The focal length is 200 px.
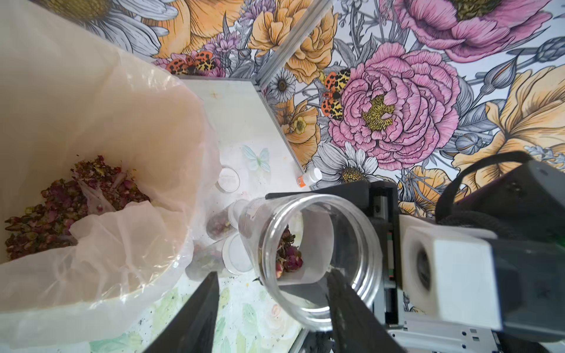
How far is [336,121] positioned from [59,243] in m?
0.729

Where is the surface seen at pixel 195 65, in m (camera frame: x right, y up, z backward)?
(-0.244, 0.298, -0.596)

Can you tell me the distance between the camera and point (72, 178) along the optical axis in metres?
0.307

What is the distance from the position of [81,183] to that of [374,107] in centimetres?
72.3

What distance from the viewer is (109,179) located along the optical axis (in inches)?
12.79

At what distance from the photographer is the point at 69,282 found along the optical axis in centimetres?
11.6

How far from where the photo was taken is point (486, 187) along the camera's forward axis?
6.23 inches

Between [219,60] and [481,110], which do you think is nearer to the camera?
[481,110]

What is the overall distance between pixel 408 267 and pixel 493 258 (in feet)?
0.127

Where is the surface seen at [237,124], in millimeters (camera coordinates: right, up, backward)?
(-125, 138, -636)

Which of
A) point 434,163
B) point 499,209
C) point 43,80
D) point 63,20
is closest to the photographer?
point 499,209

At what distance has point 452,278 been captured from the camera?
3.06 inches

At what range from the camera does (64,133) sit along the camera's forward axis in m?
0.253

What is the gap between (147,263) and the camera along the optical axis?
0.142 metres

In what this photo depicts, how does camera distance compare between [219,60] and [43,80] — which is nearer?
[43,80]

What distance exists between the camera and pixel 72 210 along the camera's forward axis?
11.71 inches

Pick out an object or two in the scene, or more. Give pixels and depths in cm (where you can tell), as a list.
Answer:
- loose round lid [227,180]: 51.9 cm
- lined bin [128,137]: 27.9 cm
- open clear jar [321,259]
- orange label [302,182]: 70.7 cm

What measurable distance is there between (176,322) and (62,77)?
27.3 centimetres
